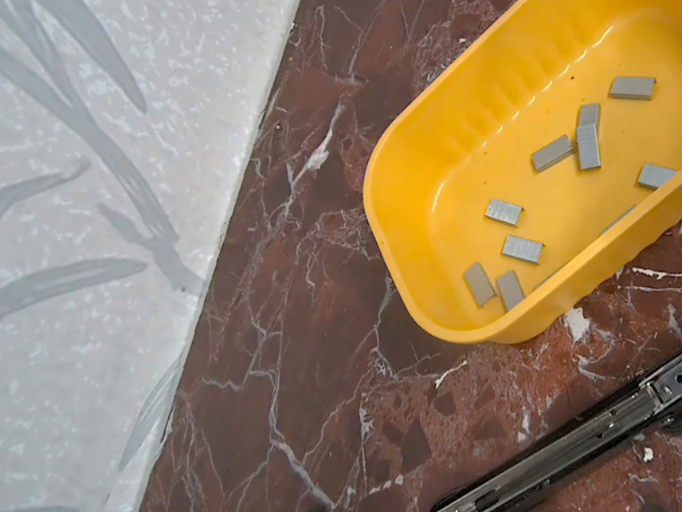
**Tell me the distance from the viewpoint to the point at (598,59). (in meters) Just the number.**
0.34

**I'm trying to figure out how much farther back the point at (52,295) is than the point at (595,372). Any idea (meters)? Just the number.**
0.24

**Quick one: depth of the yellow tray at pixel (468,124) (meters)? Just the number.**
0.37

